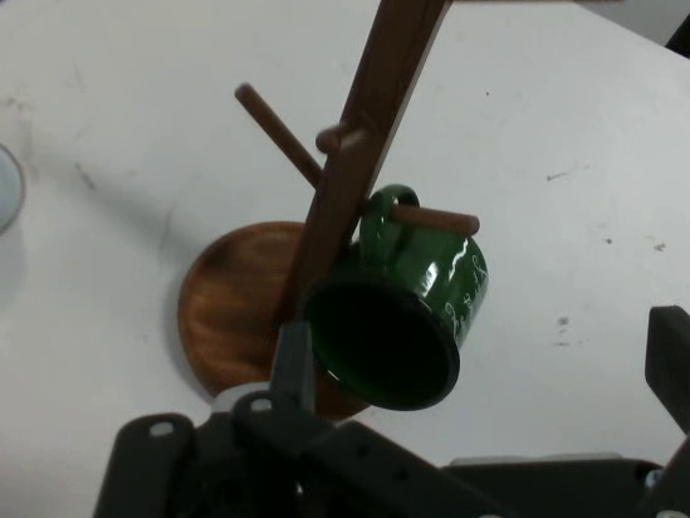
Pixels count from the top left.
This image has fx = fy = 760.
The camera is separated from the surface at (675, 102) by 78 centimeters.
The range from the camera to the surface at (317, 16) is 69 centimeters.
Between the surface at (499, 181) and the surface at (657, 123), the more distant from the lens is the surface at (657, 123).
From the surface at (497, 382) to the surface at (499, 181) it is 19 centimeters.
